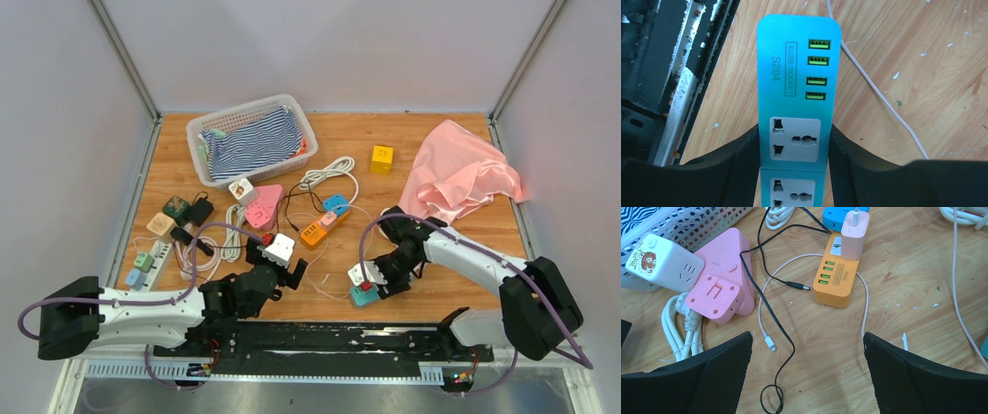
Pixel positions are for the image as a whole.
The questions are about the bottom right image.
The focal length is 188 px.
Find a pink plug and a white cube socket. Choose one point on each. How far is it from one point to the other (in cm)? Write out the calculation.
Pink plug: pixel (854, 237), depth ≈ 21.0 cm
White cube socket: pixel (664, 261), depth ≈ 22.4 cm
Offset across the image ≈ 22.8 cm
Depth offset = 22.4 - 21.0 = 1.4 cm
Distance = √(offset across the image² + depth offset²) = √(22.8² + 1.4²) = 22.8 cm
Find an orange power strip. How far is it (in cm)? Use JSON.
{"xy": [836, 281], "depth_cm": 23.7}
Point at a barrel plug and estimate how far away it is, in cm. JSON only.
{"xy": [798, 285], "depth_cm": 27.6}
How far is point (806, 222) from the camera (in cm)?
33.6
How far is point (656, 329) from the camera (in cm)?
29.2
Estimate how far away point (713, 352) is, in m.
0.098
